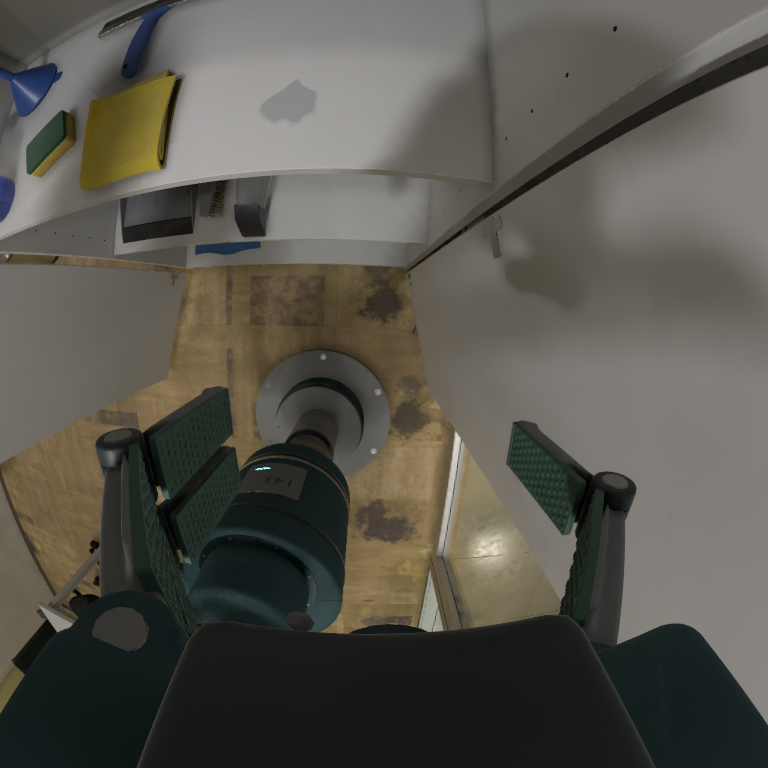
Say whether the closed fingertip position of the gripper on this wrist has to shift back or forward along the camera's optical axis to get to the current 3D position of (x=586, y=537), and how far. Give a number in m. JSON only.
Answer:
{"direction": "back", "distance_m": 0.088}

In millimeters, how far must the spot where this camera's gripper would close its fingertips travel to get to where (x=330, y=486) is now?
564

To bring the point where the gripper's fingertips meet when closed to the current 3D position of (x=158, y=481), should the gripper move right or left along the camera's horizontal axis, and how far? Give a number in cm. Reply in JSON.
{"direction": "left", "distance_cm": 8.4}

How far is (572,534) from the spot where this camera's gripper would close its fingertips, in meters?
0.26

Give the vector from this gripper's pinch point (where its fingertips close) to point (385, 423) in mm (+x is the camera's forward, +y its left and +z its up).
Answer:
(1221, -12, -127)

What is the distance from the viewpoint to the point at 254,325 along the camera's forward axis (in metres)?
1.32

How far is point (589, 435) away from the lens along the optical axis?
9.58 inches

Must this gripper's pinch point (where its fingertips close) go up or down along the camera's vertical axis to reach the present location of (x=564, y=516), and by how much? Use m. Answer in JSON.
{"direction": "down", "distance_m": 0.021}

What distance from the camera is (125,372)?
942 millimetres

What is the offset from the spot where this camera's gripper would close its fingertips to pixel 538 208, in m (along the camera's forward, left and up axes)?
(0.065, -0.132, 0.176)

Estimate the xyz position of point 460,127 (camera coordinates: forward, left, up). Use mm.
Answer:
(306, -86, 287)

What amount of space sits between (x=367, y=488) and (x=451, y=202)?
1.28 meters

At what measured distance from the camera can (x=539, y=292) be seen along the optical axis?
0.923 ft

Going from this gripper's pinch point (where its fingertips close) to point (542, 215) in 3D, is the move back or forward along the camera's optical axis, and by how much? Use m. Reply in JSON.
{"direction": "forward", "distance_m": 0.063}

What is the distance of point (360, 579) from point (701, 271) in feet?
6.30

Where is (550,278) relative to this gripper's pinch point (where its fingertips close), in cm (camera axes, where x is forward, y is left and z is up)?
(8.2, -14.4, 12.1)

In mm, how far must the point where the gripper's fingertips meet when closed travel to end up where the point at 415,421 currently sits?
1287

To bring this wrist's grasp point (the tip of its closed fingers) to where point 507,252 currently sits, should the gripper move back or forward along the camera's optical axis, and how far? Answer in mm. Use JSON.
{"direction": "forward", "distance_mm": 153}

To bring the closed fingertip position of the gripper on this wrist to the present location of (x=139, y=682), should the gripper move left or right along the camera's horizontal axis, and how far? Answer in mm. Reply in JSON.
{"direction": "left", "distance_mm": 25}

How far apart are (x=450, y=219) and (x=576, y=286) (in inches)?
14.53
